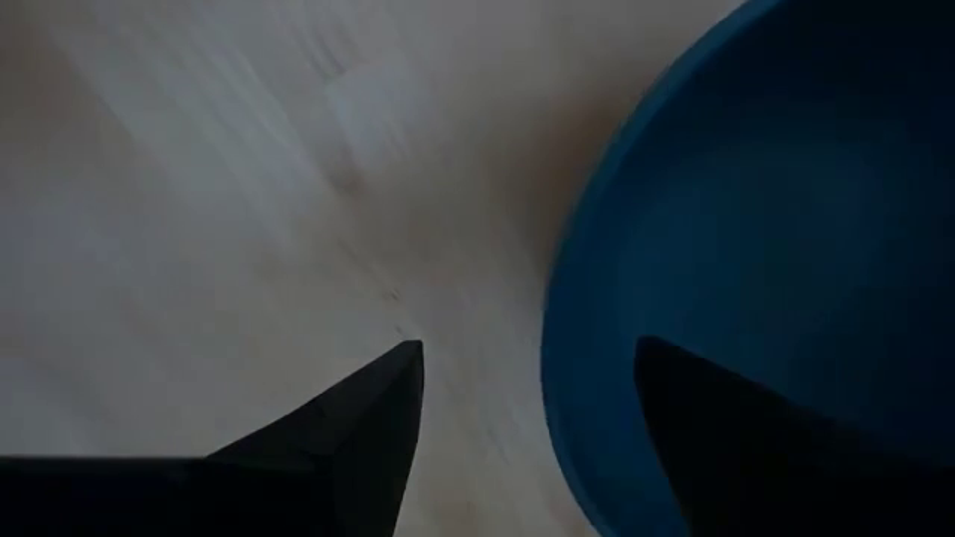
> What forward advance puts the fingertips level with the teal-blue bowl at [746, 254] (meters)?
Around 0.066 m
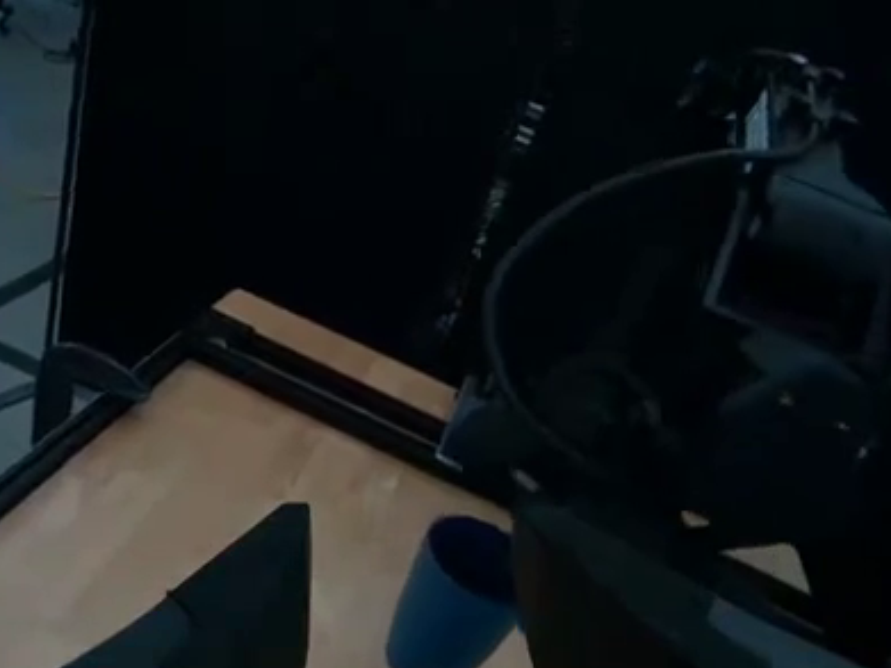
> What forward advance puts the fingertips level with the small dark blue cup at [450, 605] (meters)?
Around 0.279 m
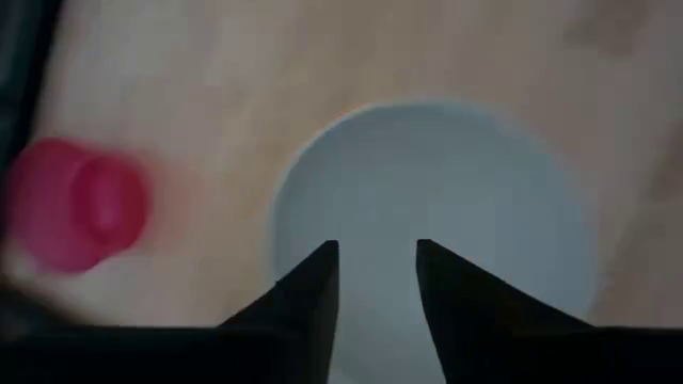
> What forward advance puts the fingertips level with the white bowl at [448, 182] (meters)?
Around 0.136 m
